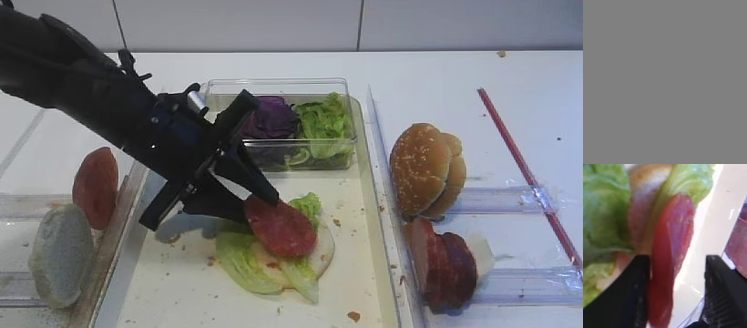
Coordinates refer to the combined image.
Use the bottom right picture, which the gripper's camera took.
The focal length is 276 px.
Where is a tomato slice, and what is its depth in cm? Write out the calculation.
Pixel: (669, 258)
Edge pixels: (649, 322), (683, 195)
Apparent size = √((683 - 649)² + (322 - 195)²) = 131 px
Actual size ≈ 5.7 cm
Distance from the camera = focal length · actual size / apparent size = 276 · 5.7 / 131 = 12.0 cm
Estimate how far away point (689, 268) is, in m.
0.264
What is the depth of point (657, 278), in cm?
11.1
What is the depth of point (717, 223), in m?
0.233
